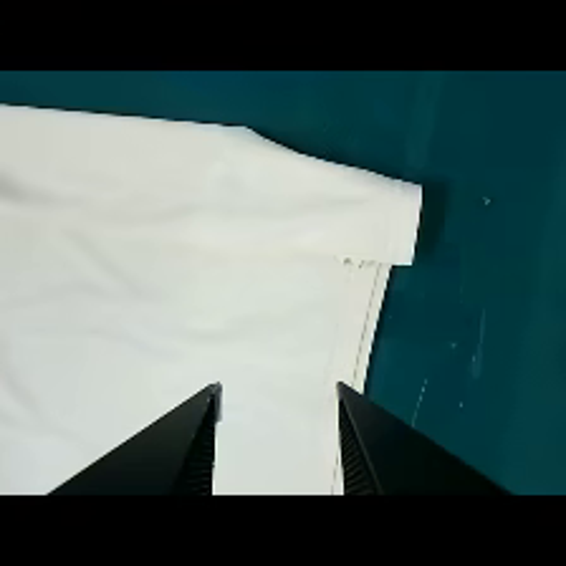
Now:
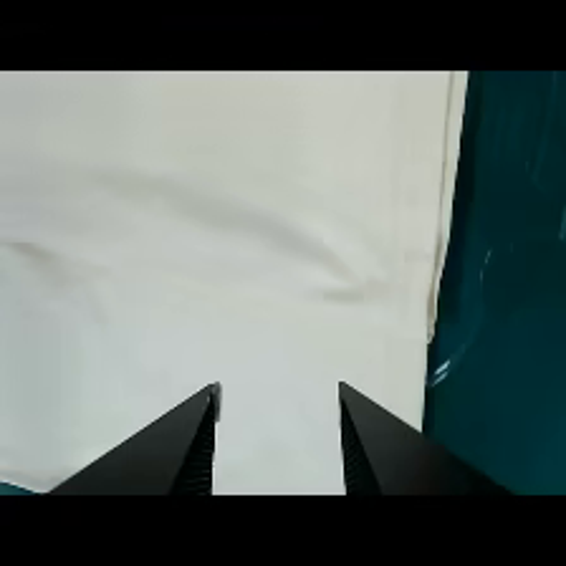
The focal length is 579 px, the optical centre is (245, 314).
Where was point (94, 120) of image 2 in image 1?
[160, 272]
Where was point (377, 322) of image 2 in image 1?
hidden
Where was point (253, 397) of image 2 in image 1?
[253, 478]
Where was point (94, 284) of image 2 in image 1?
[139, 386]
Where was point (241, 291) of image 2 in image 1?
[250, 394]
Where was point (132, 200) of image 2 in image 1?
[178, 326]
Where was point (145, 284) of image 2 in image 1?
[178, 387]
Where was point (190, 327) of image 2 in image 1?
hidden
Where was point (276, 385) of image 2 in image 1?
[271, 467]
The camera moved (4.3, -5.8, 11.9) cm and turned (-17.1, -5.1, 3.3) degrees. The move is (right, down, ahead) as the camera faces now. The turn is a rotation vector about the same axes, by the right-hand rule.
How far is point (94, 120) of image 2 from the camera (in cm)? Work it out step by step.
In image 1: (160, 272)
Lens distortion: small
With the camera's turn undone = (160, 272) rotated by (17.1, 5.1, -3.3) degrees = (201, 94)
Parallax in x = 201 - 94 = 107 px
Pixels from centre = 201 - 245 = -44 px
Depth = (focal length × move right - pixels from centre × move ahead) / parallax = (579 × 4.3 - (-44) × 11.9) / 107 = (2489.7 - (-523.6)) / 107 = 3013.3 / 107 = 28.2 cm
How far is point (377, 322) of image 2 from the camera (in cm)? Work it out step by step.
In image 1: hidden, so can't triangulate
Estimated depth ≈ 28.4 cm
